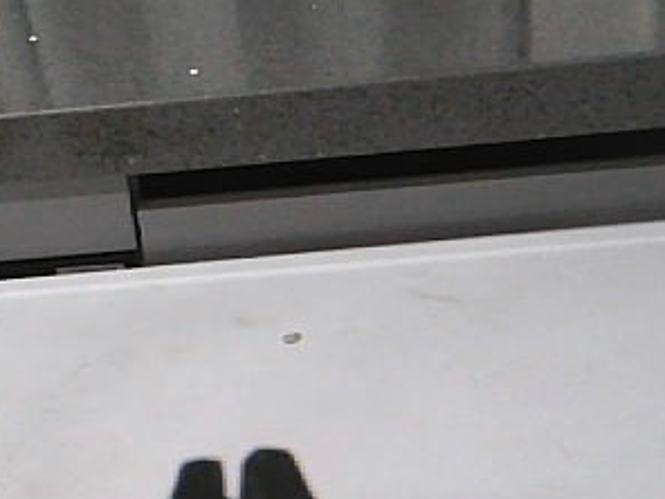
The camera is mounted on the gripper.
Q1. What is the distance between the camera and point <351, 437>? Use centimetres. Roughly is fine. Answer in a sentence.
A1. As far as I can tell, point <351, 437> is 45 cm from the camera.

Q2. How far into the scene is point <380, 491>, counting from the camera? Use centimetres. Roughly is fine. Answer in a sentence.
A2. The z-distance from the camera to point <380, 491> is 42 cm.

Q3. Depth reading at point <450, 430>? Use centimetres. Roughly is fine. Answer in a sentence.
A3. The camera sees point <450, 430> at a depth of 45 cm.

Q4. how far away is point <380, 491> from point <97, 228>
Use centimetres. Roughly is fine. Answer in a sentence.
A4. The straight-line distance between point <97, 228> and point <380, 491> is 26 cm.

Q5. What's the distance to point <654, 61> from the camera position? Use centimetres. Roughly is fine. Answer in a sentence.
A5. Looking through the camera, point <654, 61> is about 56 cm away.

